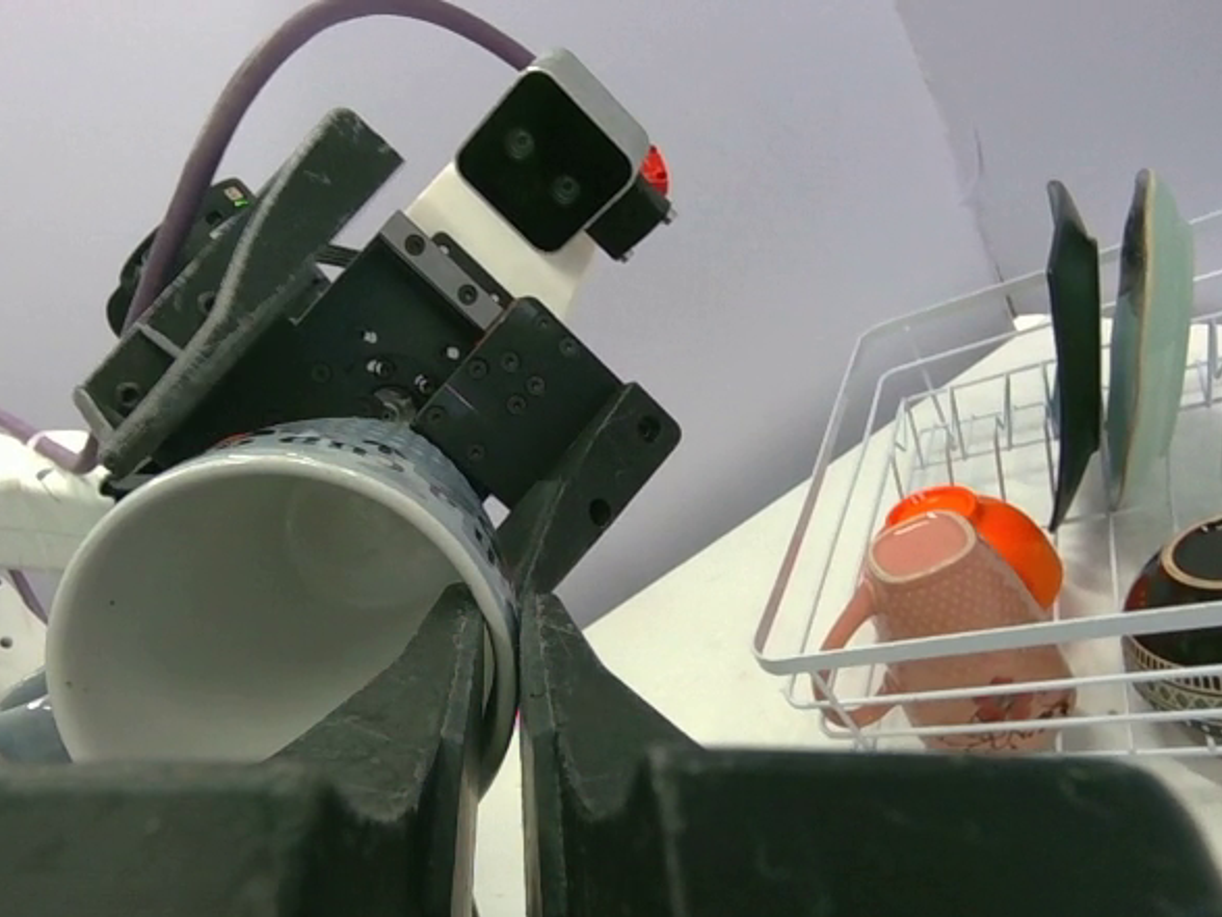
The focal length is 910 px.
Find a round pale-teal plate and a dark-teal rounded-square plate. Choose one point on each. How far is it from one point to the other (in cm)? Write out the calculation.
Round pale-teal plate: pixel (1156, 333), depth ≈ 45.3 cm
Dark-teal rounded-square plate: pixel (1071, 344), depth ≈ 46.9 cm
Difference in the image plane ≈ 3.4 cm
Depth difference = 46.9 - 45.3 = 1.6 cm
Distance = √(difference in the image plane² + depth difference²) = √(3.4² + 1.6²) = 3.8 cm
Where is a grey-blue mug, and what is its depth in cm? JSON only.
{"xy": [250, 604], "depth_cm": 18.1}
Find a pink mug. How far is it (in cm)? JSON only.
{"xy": [950, 624], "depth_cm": 41.4}
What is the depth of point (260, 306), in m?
0.215
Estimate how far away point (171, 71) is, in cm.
65.5
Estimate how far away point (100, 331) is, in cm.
68.0
